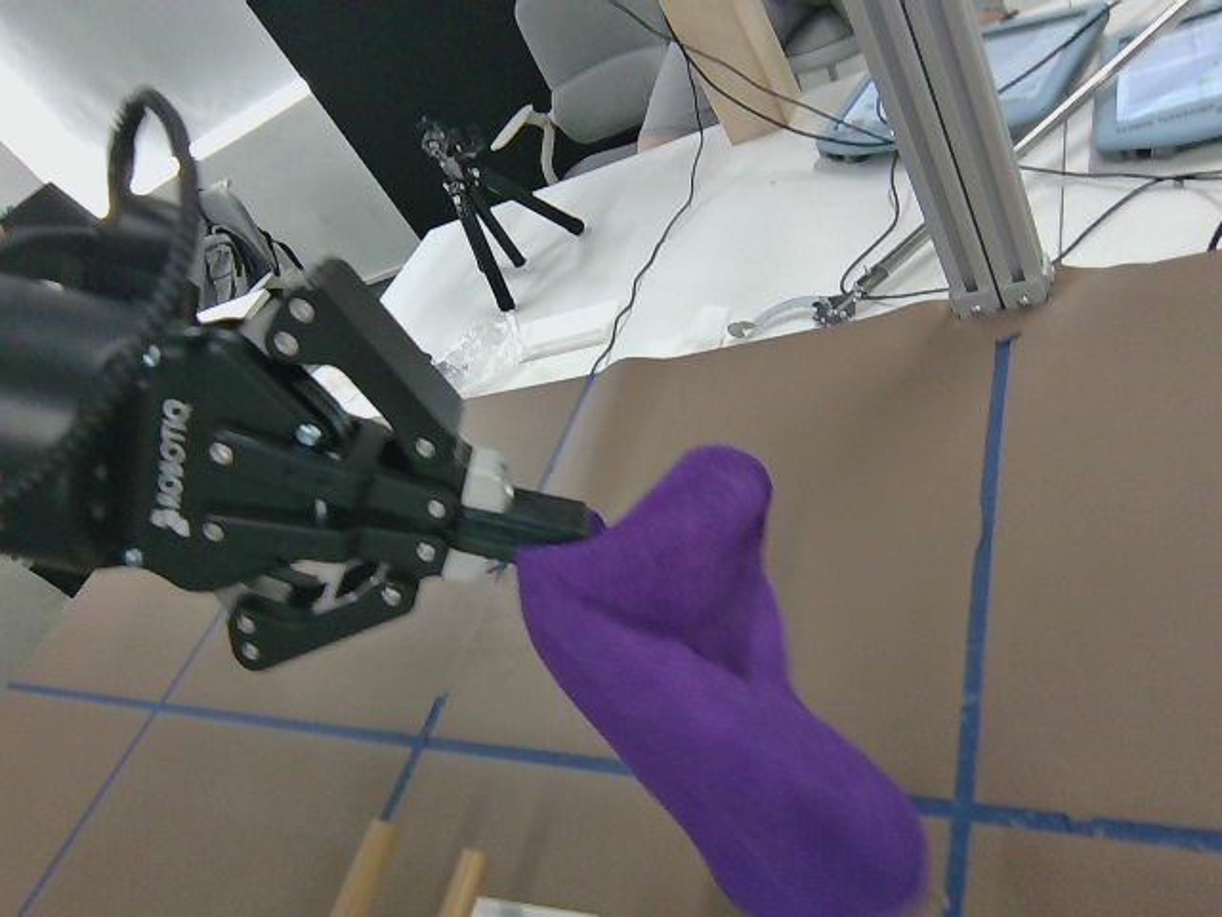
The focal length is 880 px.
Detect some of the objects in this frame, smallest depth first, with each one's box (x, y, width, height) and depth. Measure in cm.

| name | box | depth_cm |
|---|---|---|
| aluminum extrusion post | [850, 0, 202, 315] | 53.3 |
| clear plastic bag | [433, 313, 90, 81] | 123.2 |
| black mini tripod | [418, 118, 166, 193] | 128.2 |
| gray office chair | [491, 0, 175, 183] | 233.5 |

